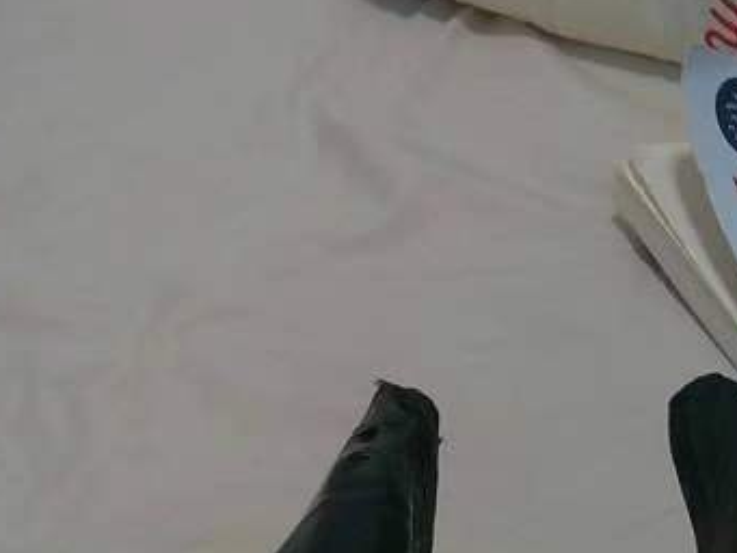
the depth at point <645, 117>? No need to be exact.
Point <645, 117> sits about 41 centimeters away.

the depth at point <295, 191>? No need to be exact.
Point <295, 191> sits about 45 centimeters away.

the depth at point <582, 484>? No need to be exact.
Point <582, 484> sits about 29 centimeters away.

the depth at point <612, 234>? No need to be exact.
Point <612, 234> sits about 36 centimeters away.

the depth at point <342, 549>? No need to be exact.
Point <342, 549> sits about 7 centimeters away.

